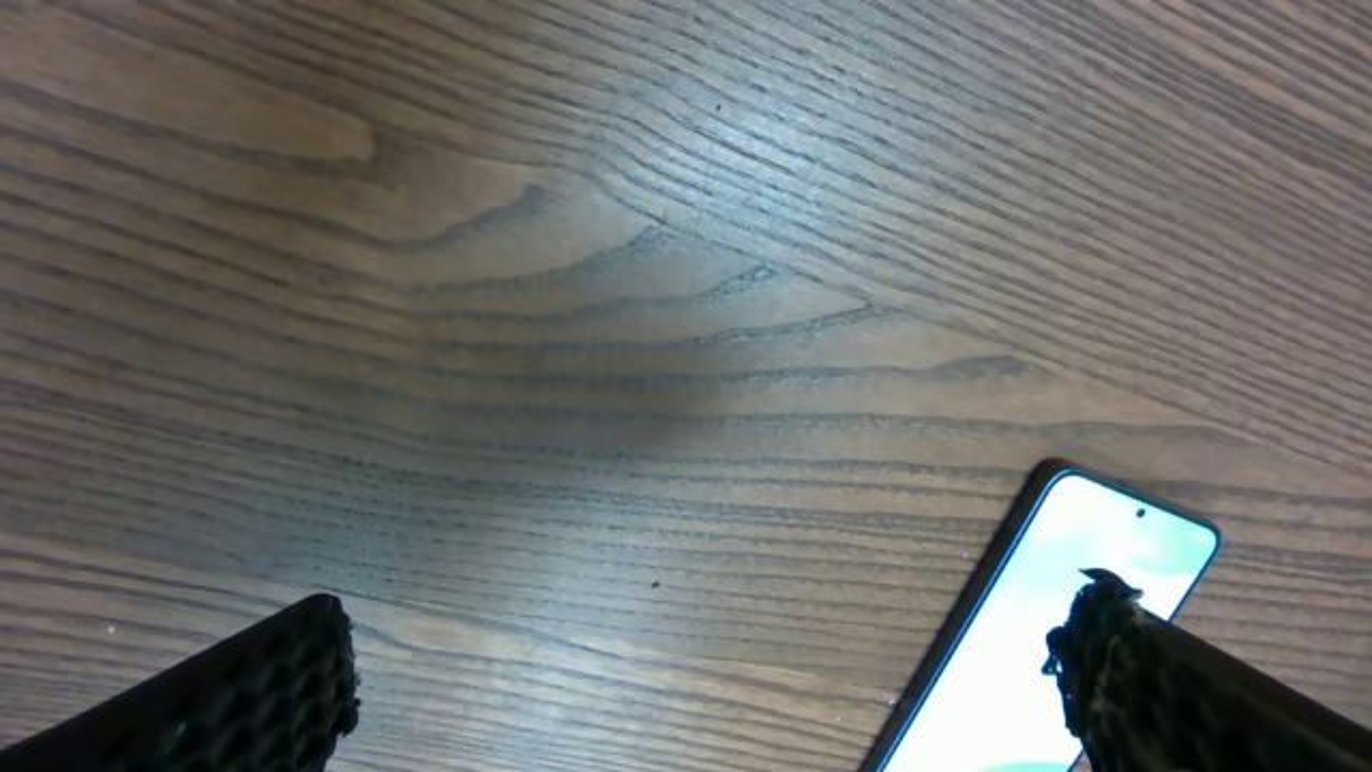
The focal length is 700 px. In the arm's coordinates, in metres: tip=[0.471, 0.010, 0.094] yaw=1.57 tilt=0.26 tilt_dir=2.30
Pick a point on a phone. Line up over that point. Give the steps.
Phone: at (978, 721)
Spot straight below the gripper: (616, 407)
Gap right in the image: about 0.122 m
Gap up in the image: about -0.119 m
Image right, in the arm's axes = (cos(yaw), sin(yaw)) = (cos(1.57), sin(1.57)) = (0.001, 1.000)
Image up, in the arm's axes = (-sin(yaw), cos(yaw)) = (-1.000, 0.001)
Move = gap right * image right + gap up * image up = 0.122 * (0.001, 1.000) + (-0.119) * (-1.000, 0.001) = (0.119, 0.122) m
New position = tip + move = (0.471, 0.010) + (0.119, 0.122) = (0.590, 0.132) m
Distance to move = sqrt(0.119^2 + 0.122^2) = 0.170 m
Lined up to begin with (within 0.02 m)? 0.170 >= 0.02, so no
